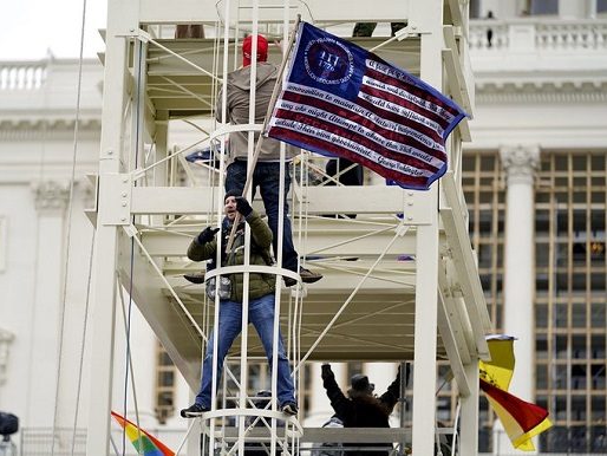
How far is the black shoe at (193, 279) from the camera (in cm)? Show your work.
Edges: (183, 277), (204, 277)
Actual size across the line of sight ≈ 18.6 cm
Size in pixels = 204 - 183 = 21 px
Focal length ≈ 2500 px
Depth = focal length · actual size / size in pixels = 2500 · 18.6 / 21 = 2214.3 cm
